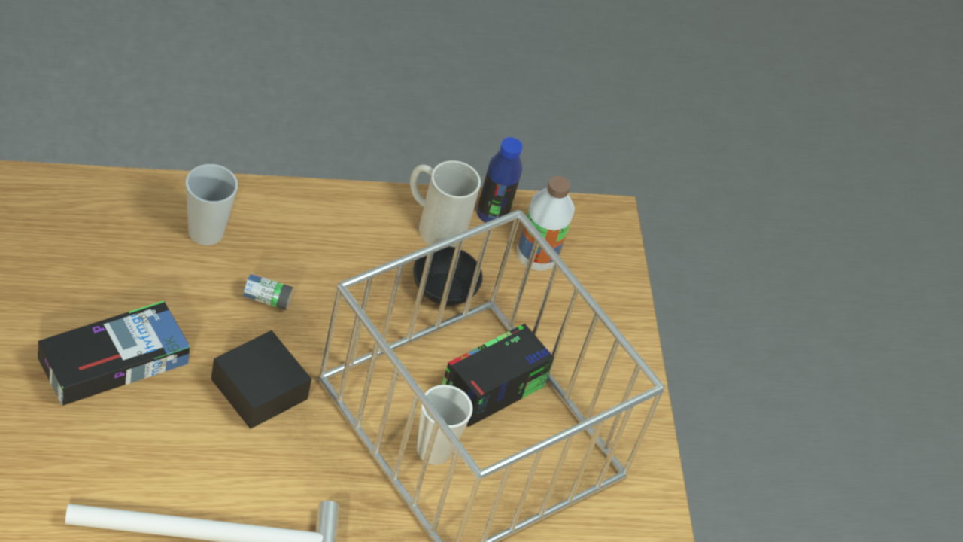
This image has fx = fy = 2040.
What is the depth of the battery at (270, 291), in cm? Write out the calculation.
Real span ≈ 6.4 cm
Opposite edges: (245, 284), (290, 298)
Span in the image = √((290 − 245)² + (298 − 284)²) = 47 px
Distance from the camera = focal length × real span / span in the image = 2040 × 6.4 / 47 = 277.8 cm
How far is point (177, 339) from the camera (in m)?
2.655
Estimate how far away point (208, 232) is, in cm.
278.7
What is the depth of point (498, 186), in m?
2.869
